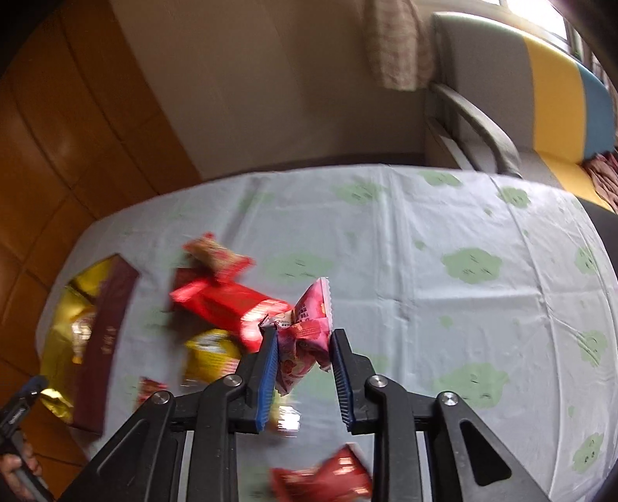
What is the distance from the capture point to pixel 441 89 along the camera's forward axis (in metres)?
0.622

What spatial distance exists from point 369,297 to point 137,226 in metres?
0.504

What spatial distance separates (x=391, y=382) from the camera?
73mm

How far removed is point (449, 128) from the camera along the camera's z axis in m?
0.781

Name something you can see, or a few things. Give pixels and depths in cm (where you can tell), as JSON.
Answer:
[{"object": "yellow bag", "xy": [210, 351], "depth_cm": 17.1}, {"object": "crumpled pink packet", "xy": [309, 310], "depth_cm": 11.4}, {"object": "striped armchair", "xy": [544, 96]}, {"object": "cloud-print tablecloth", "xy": [466, 271], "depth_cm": 20.1}, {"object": "red packet", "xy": [228, 306], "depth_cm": 19.6}]

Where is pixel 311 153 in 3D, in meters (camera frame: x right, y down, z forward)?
(0.018, -0.552, 1.273)

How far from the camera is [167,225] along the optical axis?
1.250ft

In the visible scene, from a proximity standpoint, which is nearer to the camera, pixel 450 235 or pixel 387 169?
pixel 450 235

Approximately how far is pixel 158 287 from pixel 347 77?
1.121 metres

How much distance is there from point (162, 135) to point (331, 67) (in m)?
1.017

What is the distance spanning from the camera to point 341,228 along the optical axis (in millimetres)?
271

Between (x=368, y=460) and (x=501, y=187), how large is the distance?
0.371m

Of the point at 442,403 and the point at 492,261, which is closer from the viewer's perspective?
the point at 442,403

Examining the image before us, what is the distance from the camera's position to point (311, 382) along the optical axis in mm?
172

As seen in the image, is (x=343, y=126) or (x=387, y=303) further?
(x=343, y=126)

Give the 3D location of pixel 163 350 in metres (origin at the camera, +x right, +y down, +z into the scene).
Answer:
(-0.165, 0.109, 0.218)

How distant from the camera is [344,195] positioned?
12.14 inches

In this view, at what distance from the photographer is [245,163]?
139.2cm
